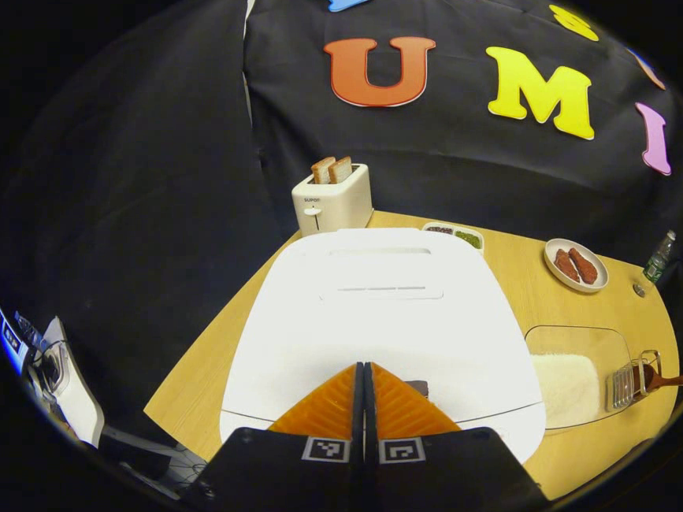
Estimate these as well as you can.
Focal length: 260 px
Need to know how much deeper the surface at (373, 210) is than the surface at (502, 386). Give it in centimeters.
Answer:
53.7 centimeters
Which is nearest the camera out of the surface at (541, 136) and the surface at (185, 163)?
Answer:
The surface at (541, 136)
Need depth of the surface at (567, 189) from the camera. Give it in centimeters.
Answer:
49.5 centimeters
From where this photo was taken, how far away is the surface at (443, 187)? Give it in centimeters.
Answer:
64.7 centimeters
